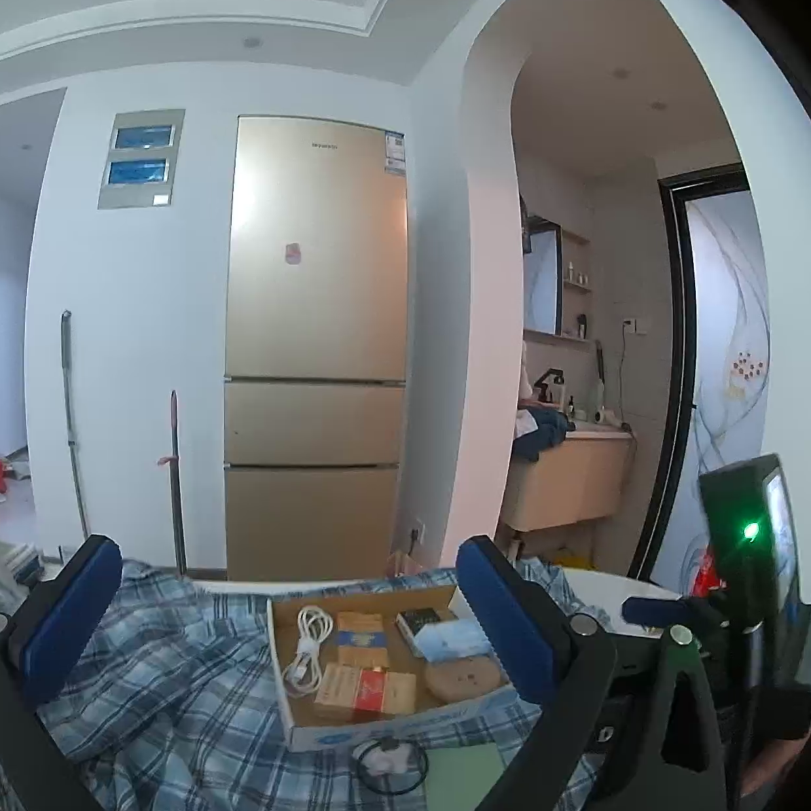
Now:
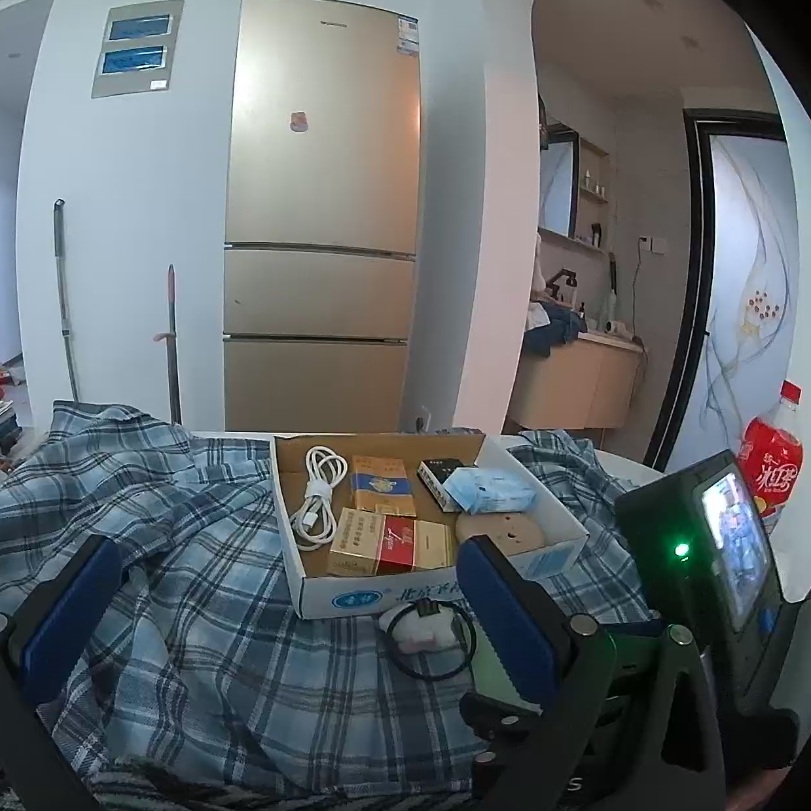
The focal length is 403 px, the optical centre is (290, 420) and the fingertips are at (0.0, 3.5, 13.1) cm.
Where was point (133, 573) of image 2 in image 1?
[159, 716]
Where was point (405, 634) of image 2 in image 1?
[372, 763]
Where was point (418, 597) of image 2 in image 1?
[383, 736]
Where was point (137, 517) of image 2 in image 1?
[159, 671]
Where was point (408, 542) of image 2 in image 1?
[379, 692]
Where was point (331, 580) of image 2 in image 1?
[314, 728]
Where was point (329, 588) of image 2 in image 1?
[313, 732]
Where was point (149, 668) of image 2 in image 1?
[179, 788]
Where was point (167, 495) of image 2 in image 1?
[182, 649]
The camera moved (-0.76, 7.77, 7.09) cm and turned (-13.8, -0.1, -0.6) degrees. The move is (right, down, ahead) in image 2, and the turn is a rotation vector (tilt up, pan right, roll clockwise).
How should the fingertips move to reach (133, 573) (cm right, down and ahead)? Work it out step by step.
Same point in image 1: (159, 716)
Lens distortion: too large to triangulate
Depth: about 23.1 cm
Right of the camera: about -10.1 cm
Down from the camera: about 9.8 cm
Offset = (right, down, depth) - fingertips = (-10.1, 9.8, 23.1) - (0.0, 3.5, 13.1) = (-10.1, 6.3, 10.0) cm
If I closed now, would that point be between the fingertips? no
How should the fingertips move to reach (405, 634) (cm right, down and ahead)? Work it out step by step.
Same point in image 1: (372, 763)
Lens distortion: too large to triangulate
Depth: about 20.0 cm
Right of the camera: about 6.6 cm
Down from the camera: about 12.2 cm
Offset = (right, down, depth) - fingertips = (6.6, 12.2, 20.0) - (0.0, 3.5, 13.1) = (6.6, 8.7, 6.9) cm
If I closed now, would that point be between the fingertips? no
